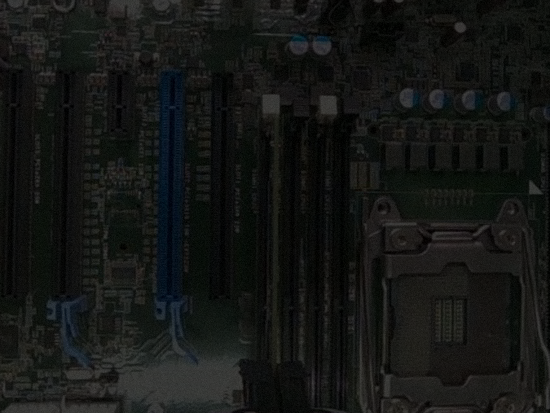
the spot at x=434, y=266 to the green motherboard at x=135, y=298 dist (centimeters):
12
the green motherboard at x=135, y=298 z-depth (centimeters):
21
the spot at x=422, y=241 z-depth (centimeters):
22
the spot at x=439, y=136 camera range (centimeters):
22
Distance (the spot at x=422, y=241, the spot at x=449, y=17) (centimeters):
10
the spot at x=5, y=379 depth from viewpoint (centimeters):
20
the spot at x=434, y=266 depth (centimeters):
21
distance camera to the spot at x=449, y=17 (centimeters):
22
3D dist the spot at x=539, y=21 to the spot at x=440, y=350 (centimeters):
15
